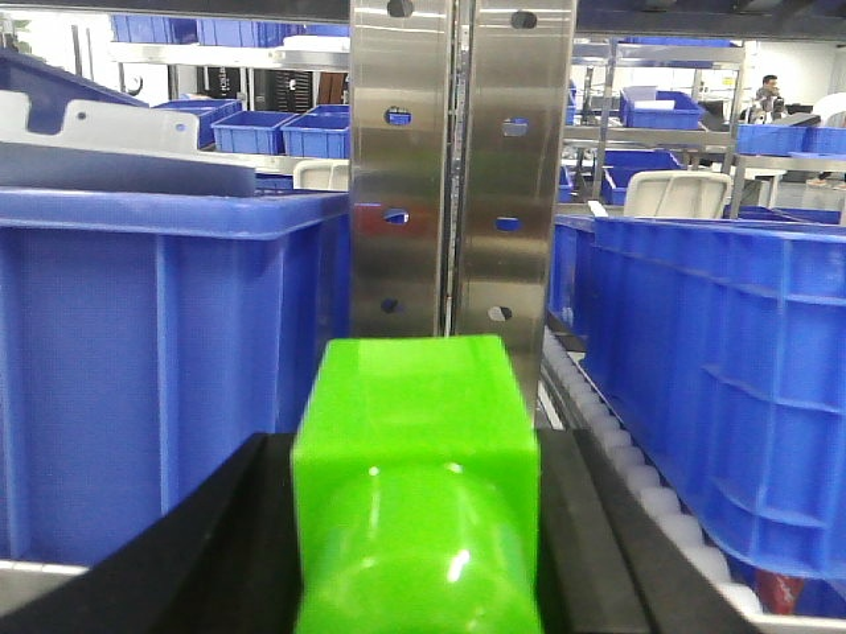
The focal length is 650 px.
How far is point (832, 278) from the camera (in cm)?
29.0
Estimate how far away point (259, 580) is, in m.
0.085
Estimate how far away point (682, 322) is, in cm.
40.0
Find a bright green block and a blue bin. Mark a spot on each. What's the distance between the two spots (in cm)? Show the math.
Bright green block: at (418, 468), depth ≈ 8.4 cm
Blue bin: at (168, 320), depth ≈ 25.1 cm
Gap across the image ≈ 9.4 cm
Depth gap = 25.1 − 8.4 = 16.7 cm
Distance = √(gap across the image² + depth gap²) = √(9.4² + 16.7²) = 19.2 cm
